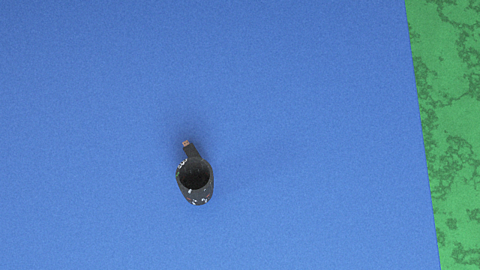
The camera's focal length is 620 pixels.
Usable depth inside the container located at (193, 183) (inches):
2.6
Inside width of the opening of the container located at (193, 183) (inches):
1.4
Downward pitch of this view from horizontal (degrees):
69
